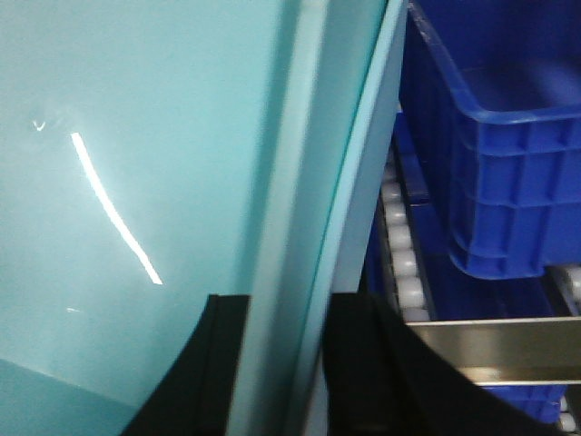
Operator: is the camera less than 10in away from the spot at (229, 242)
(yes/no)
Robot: yes
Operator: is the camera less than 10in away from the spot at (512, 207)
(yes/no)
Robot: no
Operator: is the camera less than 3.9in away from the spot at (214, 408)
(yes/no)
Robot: yes
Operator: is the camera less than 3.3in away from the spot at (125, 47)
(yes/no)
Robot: no
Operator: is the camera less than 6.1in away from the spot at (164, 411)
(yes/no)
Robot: yes
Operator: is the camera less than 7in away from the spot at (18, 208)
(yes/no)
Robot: no
